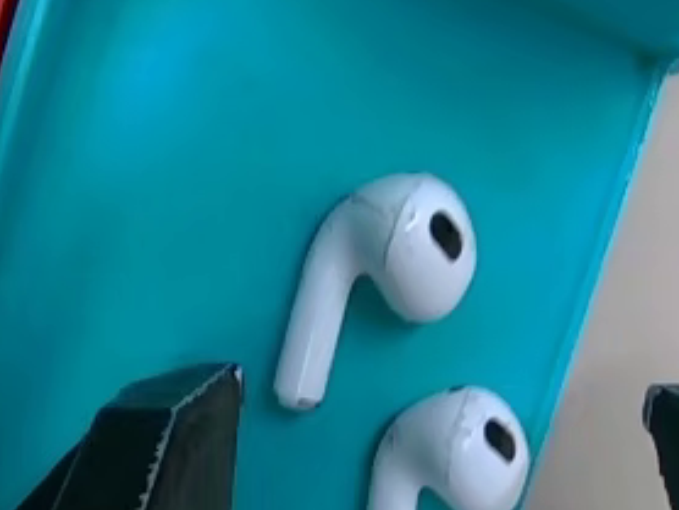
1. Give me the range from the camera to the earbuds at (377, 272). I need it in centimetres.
10.8 cm
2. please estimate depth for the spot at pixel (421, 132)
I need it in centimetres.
11.5 cm
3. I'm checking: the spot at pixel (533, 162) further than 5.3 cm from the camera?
Yes
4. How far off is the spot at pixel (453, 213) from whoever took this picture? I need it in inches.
4.2 in
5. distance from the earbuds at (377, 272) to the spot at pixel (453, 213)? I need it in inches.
0.4 in
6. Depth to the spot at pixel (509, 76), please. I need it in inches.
4.6 in
